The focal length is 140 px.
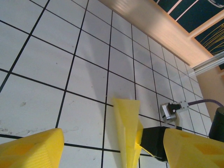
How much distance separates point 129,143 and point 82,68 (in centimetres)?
19.7

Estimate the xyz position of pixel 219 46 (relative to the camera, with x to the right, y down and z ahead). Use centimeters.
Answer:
(56.6, -20.3, 71.6)

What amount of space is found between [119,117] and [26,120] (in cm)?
17.6

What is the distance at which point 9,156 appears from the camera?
6.0 cm

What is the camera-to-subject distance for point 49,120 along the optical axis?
0.24 m

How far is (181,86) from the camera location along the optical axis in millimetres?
621

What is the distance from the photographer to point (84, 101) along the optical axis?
0.30 meters

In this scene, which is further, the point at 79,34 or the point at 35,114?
the point at 79,34

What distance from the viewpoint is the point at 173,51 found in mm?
744

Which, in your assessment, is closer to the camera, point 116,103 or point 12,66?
point 12,66

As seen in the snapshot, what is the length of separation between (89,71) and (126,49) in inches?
7.80

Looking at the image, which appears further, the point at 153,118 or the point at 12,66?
the point at 153,118

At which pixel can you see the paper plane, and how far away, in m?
(128,133), 0.291 m

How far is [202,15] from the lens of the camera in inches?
22.91

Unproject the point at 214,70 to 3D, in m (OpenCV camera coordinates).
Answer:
(0.591, -0.084, 0.786)

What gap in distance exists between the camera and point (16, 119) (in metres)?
0.21

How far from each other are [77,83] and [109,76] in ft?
0.33

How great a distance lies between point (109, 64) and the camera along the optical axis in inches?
15.58
